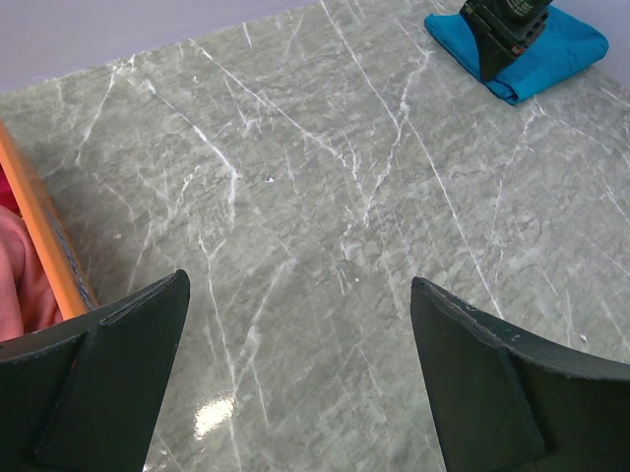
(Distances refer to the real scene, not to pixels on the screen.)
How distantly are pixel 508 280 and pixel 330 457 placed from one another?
26.6 centimetres

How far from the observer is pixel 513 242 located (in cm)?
45.1

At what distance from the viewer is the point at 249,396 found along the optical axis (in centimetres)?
34.2

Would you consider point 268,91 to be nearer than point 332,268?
No

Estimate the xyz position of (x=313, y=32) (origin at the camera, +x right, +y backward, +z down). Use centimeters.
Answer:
(0.0, -61.0, -32.8)

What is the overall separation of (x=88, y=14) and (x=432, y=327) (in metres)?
0.574

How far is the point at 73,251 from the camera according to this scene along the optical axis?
379mm

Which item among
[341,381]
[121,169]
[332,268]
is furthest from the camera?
[121,169]

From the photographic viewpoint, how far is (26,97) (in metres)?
0.484

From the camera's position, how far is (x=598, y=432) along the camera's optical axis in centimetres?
5.5

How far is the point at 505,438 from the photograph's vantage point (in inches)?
2.95

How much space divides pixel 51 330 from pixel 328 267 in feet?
1.085

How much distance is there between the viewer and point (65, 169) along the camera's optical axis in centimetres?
43.8

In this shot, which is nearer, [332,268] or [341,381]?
[341,381]

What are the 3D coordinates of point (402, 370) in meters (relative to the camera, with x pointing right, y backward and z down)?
(0.084, -0.367, 0.126)

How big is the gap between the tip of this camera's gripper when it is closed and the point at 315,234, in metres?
0.281

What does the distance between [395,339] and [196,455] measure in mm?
205

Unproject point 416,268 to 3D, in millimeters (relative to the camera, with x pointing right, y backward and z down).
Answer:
(113, -422, 33)

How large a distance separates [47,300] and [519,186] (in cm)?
51.3

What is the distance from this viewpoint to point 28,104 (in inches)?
18.84

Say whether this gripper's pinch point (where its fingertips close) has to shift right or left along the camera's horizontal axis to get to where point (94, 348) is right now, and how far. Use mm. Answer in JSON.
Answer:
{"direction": "left", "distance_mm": 44}

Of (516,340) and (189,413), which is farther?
(189,413)

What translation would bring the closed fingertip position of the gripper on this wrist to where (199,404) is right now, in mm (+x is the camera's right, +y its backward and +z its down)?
(-94, -185, 128)

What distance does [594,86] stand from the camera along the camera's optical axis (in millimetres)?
620

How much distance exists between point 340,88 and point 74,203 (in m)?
0.374

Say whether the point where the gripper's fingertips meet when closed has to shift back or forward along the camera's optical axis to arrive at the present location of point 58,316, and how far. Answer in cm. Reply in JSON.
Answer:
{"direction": "forward", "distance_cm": 6.8}

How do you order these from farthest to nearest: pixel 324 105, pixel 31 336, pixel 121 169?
pixel 324 105 > pixel 121 169 > pixel 31 336
